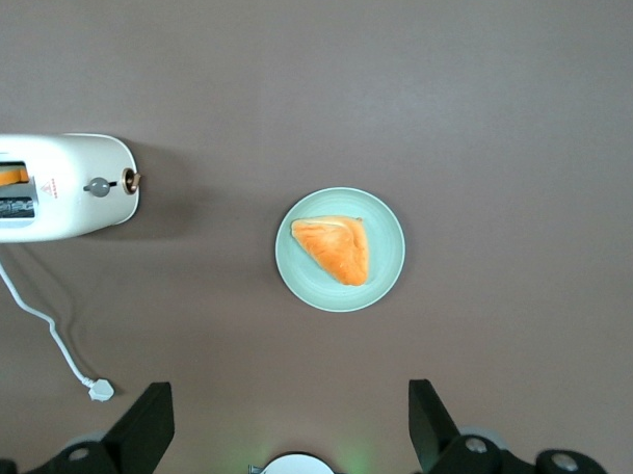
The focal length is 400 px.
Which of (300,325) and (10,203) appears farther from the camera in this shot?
(300,325)

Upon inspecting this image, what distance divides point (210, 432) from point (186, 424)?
4.6 cm

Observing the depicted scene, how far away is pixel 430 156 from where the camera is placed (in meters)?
0.601

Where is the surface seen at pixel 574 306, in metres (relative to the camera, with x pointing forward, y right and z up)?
(0.644, 0.421, -0.113)

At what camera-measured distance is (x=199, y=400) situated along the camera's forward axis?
706 mm

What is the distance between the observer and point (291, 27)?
569 mm

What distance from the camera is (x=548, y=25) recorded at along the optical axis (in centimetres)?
55.7

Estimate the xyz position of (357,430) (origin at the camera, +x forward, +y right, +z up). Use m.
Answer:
(0.709, 0.072, -0.346)

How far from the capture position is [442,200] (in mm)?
614

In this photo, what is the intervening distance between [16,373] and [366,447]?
2.094 feet

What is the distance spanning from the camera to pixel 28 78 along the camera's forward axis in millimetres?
597

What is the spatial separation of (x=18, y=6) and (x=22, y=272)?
40.6cm

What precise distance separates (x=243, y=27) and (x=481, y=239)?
477mm

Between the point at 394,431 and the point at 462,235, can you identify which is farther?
the point at 394,431

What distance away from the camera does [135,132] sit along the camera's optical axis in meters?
0.608

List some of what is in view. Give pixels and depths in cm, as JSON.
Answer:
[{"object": "small round knob", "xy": [129, 180], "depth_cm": 58.0}]

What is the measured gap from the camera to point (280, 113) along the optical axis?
1.951 ft

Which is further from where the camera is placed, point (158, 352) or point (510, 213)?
point (158, 352)
